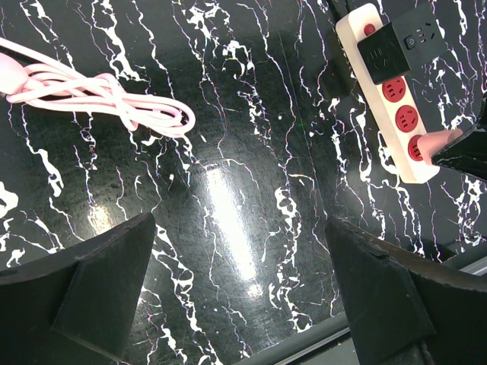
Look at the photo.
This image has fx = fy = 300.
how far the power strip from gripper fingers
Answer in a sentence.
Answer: That's about 332 millimetres.
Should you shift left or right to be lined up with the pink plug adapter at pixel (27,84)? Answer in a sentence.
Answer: For the pink plug adapter at pixel (27,84), it's left.
